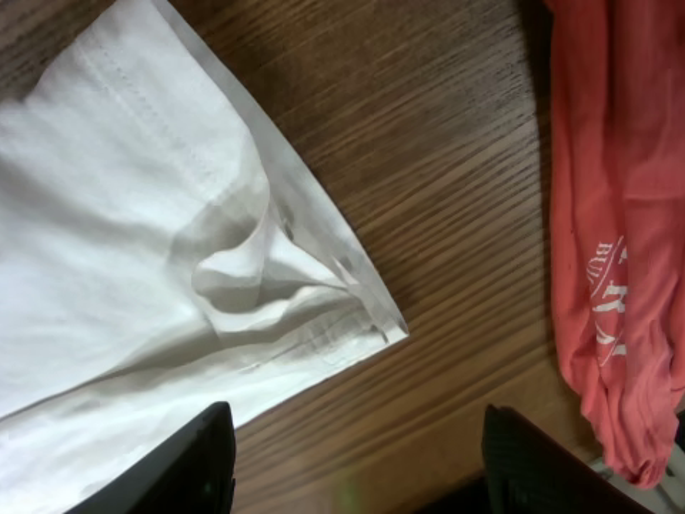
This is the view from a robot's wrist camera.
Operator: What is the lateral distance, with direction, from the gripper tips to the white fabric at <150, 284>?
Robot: Around 86 millimetres to the left.
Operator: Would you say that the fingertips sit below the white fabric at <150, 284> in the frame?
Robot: Yes.
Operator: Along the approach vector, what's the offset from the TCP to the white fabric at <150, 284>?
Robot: Roughly 86 millimetres.
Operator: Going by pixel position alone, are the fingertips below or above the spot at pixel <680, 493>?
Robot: In the picture, the fingertips are above the spot at pixel <680, 493>.
